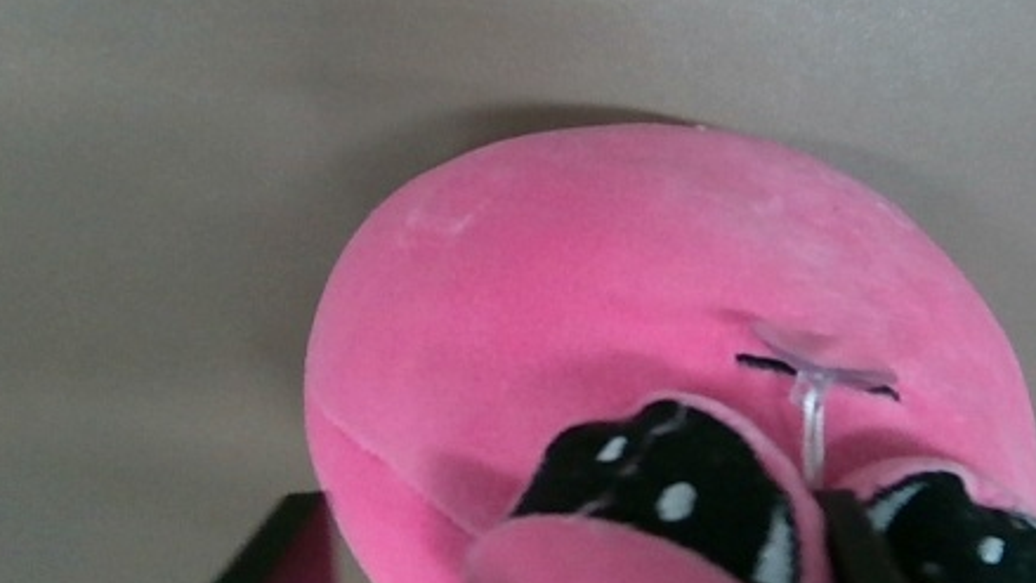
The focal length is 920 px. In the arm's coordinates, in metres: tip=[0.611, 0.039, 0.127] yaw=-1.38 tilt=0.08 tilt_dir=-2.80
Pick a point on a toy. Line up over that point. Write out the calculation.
Toy: pixel (607, 345)
Going straight down, the gripper lands at: (570, 515)
Offset right in the picture ≈ 0.008 m
Offset up in the picture ≈ 0.019 m
Picture right, in the arm's axes = (cos(yaw), sin(yaw)) = (cos(-1.38), sin(-1.38)) = (0.190, -0.982)
Picture up, in the arm's axes = (-sin(yaw), cos(yaw)) = (0.982, 0.190)
Move = offset right × picture right + offset up × picture up = 0.008 × (0.190, -0.982) + 0.019 × (0.982, 0.190) = (0.020, -0.004) m
New position = tip + move = (0.611, 0.039) + (0.020, -0.004) = (0.631, 0.035) m
Length of the move = √(0.020² + (-0.004)²) = 0.02040 m
Already lined up (within 0.02 m)? 0.02040 ≥ 0.02, so no
